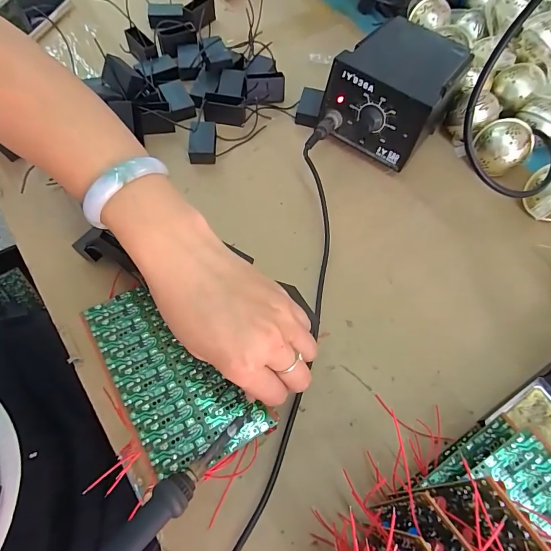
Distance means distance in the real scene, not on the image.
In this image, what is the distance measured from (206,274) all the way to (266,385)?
3.08 inches

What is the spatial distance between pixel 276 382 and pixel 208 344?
0.05 m

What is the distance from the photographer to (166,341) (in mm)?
292

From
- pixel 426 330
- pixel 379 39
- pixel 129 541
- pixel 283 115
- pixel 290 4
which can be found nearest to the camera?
pixel 129 541

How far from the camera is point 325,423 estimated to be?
0.971ft

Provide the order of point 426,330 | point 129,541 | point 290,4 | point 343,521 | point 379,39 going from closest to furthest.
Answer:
point 129,541 → point 343,521 → point 426,330 → point 379,39 → point 290,4

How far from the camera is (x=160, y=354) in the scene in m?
0.29

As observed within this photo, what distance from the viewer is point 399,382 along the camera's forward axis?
0.32 metres

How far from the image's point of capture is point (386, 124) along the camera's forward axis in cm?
38.4

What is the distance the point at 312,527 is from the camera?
0.26m

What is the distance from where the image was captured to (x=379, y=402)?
11.99 inches

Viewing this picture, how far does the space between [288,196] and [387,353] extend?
0.20 meters

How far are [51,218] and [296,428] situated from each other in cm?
31.6

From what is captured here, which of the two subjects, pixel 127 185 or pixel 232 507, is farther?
pixel 232 507

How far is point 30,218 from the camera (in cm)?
36.8

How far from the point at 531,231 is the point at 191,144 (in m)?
0.39

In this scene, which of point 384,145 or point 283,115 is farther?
point 283,115

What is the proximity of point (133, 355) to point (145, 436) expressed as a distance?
2.49 inches

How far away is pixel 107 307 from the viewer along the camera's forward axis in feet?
0.98

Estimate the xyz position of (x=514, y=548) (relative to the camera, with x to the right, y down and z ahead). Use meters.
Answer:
(0.124, 0.142, 0.181)

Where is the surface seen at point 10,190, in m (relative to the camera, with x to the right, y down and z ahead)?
(-0.278, -0.088, 0.379)

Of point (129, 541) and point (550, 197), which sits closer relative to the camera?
point (129, 541)

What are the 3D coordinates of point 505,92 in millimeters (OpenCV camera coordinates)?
(287, -228, 456)
